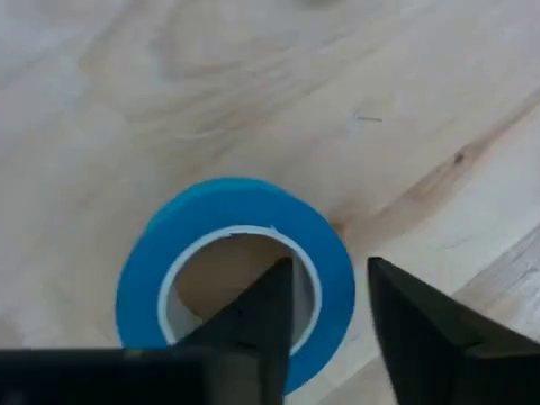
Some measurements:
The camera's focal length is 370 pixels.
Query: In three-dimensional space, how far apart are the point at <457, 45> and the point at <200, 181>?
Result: Around 3.7 in, point to point.
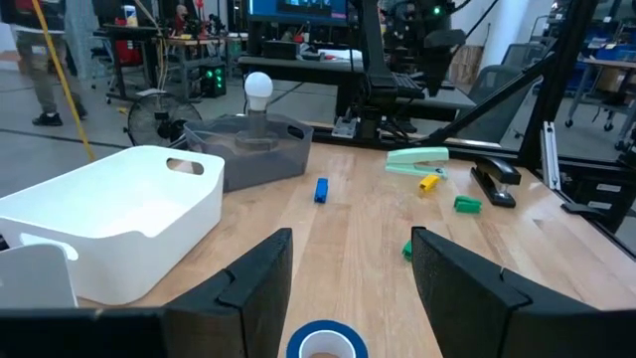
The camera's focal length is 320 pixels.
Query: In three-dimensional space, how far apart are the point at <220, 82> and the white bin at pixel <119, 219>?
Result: Around 185.2 in, point to point.
